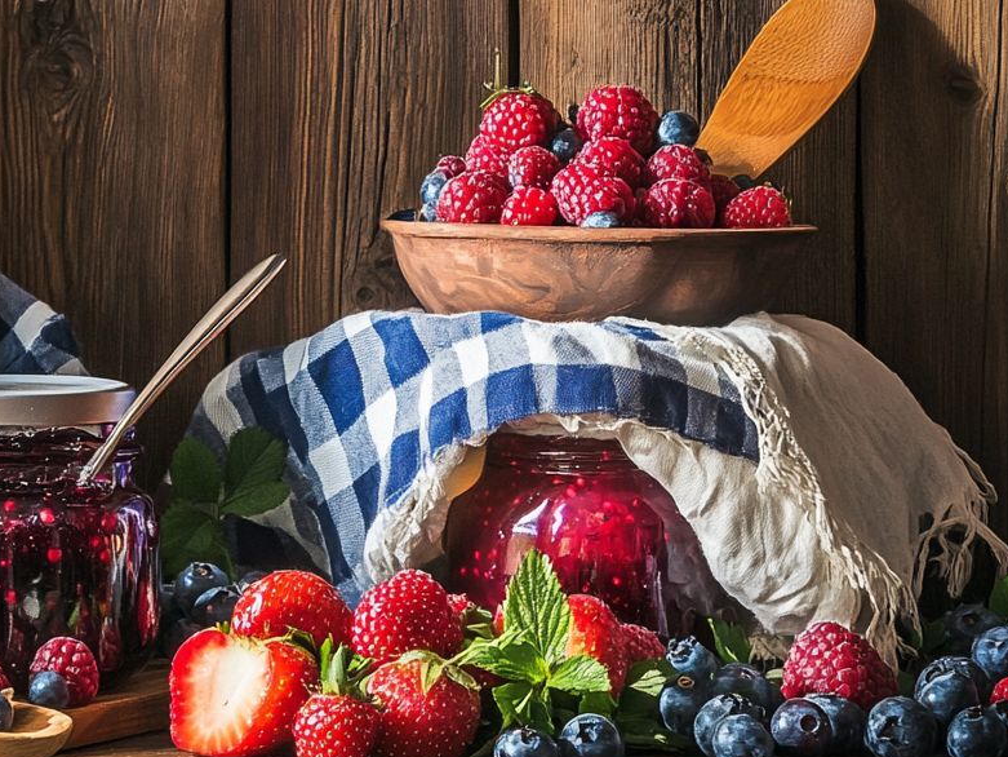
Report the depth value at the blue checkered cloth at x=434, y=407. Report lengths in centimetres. 80.8 centimetres
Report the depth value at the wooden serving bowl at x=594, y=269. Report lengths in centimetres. 81.2 centimetres
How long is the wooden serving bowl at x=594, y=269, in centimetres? 11.9 centimetres
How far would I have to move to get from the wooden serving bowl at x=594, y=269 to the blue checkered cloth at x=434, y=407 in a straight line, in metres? 0.064 metres
